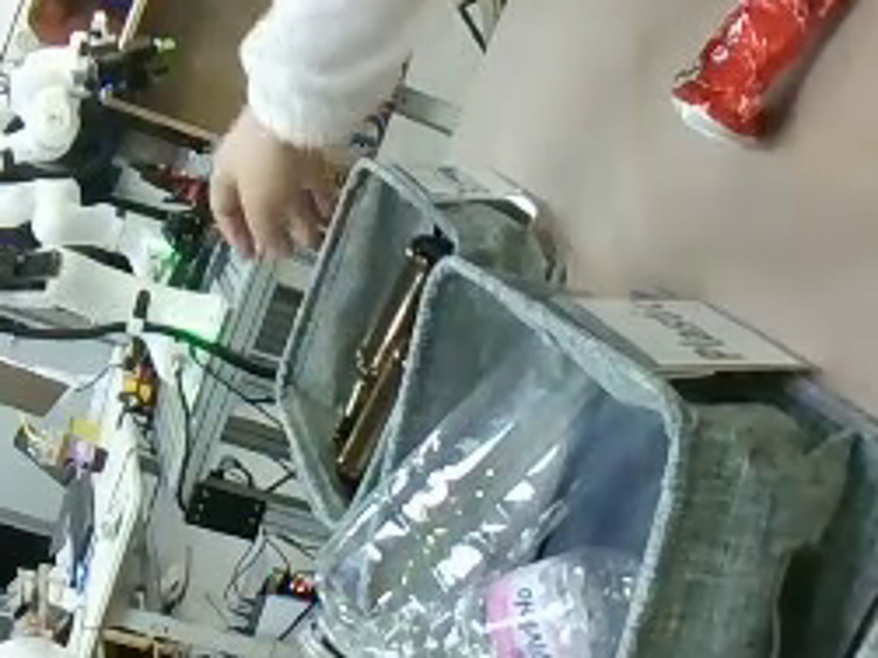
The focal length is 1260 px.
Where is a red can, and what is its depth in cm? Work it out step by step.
Position in the image: (767, 19)
Endpoints: (731, 11), (817, 58)
Size in pixels = √((817 - 731)² + (58 - 11)²) = 98 px
Actual size ≈ 5.0 cm
Distance = focal length · actual size / size in pixels = 1260 · 5.0 / 98 = 64.3 cm
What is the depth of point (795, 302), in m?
0.58
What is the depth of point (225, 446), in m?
2.61
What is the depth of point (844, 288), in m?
0.55
